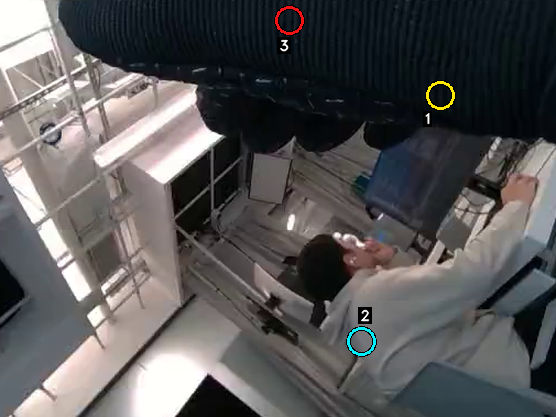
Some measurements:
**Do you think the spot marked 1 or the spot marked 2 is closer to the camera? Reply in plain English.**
The nearer to the camera, of the spot marked 1 and the spot marked 2, is the spot marked 1.

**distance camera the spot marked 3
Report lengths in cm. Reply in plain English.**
Relative to the camera, the spot marked 3 sits at a depth of 6.5 cm.

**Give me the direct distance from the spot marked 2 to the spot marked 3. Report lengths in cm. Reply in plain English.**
As the crow flies, the spot marked 2 to the spot marked 3 is 117.5 cm.

